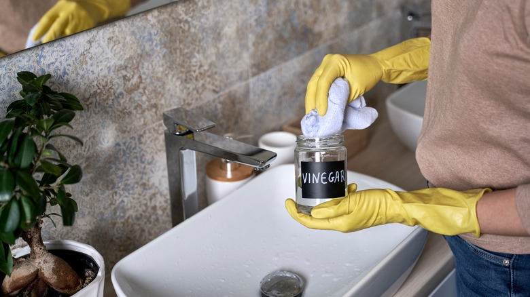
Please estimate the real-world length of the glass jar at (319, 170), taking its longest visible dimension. 0.4 feet.
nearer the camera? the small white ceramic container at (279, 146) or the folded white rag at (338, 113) The folded white rag.
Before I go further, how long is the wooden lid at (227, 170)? 0.3 feet.
